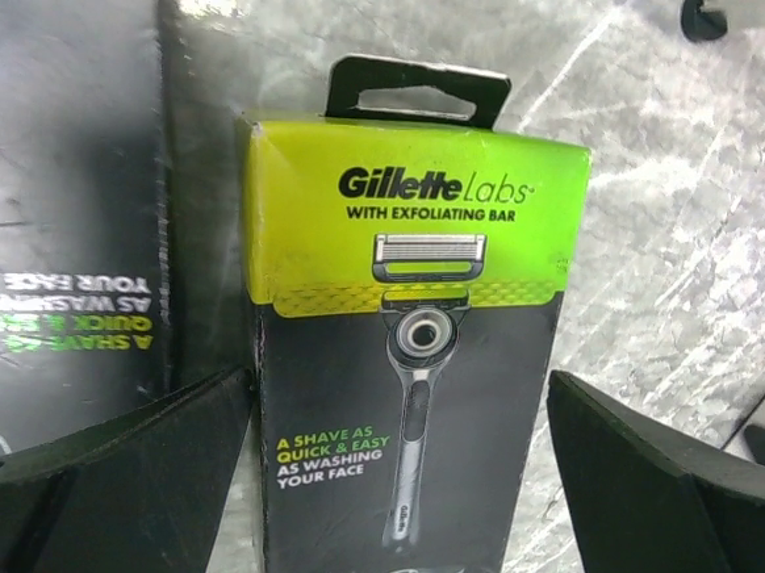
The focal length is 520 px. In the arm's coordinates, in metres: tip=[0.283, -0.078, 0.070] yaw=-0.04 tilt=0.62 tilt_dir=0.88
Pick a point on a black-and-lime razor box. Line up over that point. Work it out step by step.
Black-and-lime razor box: at (418, 394)
Going straight down, the gripper lands at: (398, 379)
Offset right in the image: about 0.003 m
Offset up in the image: about -0.002 m
Image right, in the arm's axes = (cos(yaw), sin(yaw)) = (cos(-0.04), sin(-0.04)) = (0.999, -0.040)
Image up, in the arm's axes = (-sin(yaw), cos(yaw)) = (0.040, 0.999)
Move = offset right * image right + offset up * image up = 0.003 * (0.999, -0.040) + (-0.002) * (0.040, 0.999) = (0.003, -0.002) m
Target = tip + move = (0.283, -0.078) + (0.003, -0.002) = (0.286, -0.080) m
Distance to move = sqrt(0.003^2 + (-0.002)^2) = 0.004 m
Lined up before moving (within 0.02 m)? 0.004 < 0.02, so yes
